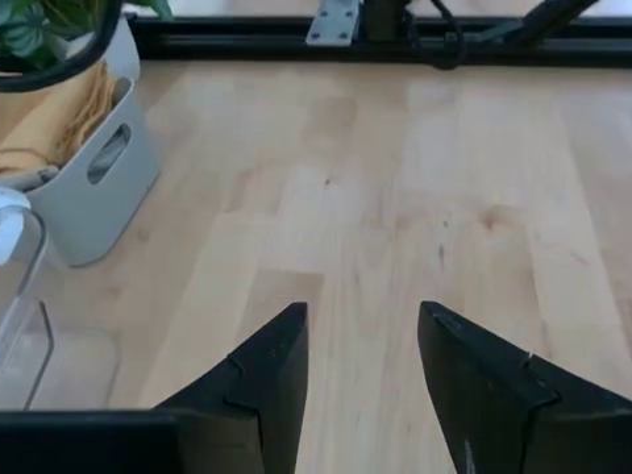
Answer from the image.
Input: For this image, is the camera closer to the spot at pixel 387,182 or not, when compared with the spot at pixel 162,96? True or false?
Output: True.
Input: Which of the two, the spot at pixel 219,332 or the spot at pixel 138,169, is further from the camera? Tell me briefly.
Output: The spot at pixel 138,169 is further.
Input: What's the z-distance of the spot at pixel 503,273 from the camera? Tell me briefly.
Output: Roughly 11.2in.
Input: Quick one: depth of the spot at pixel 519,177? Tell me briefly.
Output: Maybe 13.4in.
